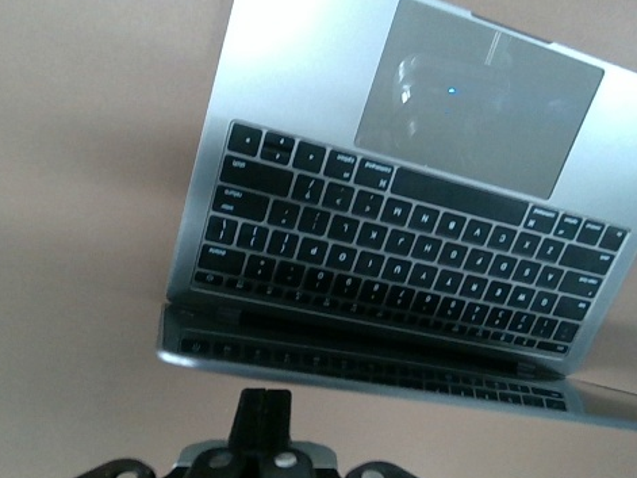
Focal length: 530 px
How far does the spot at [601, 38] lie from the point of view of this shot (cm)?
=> Approximately 31.0 cm.
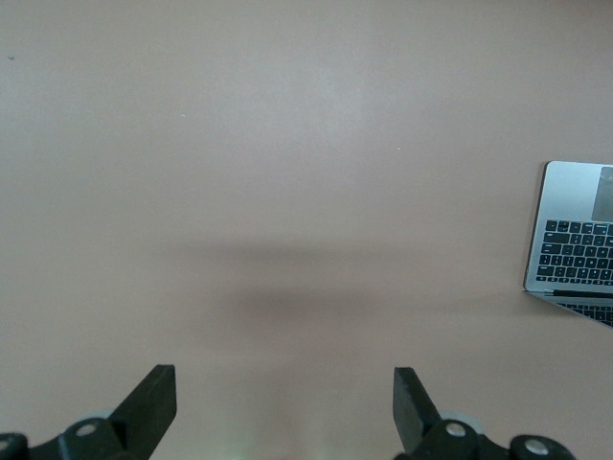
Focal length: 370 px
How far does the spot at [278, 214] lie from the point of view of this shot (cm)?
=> Approximately 58.2 cm.
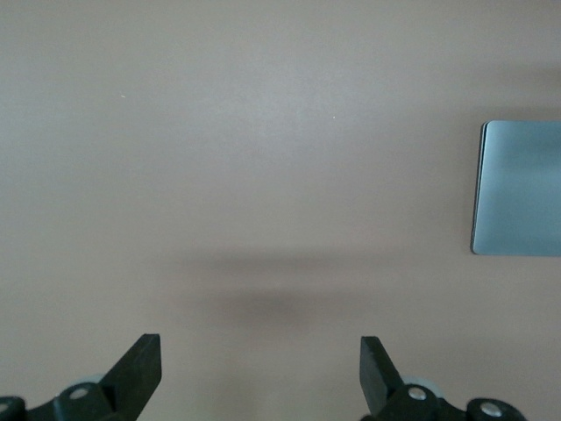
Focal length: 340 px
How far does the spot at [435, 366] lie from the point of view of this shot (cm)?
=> Approximately 57.1 cm.
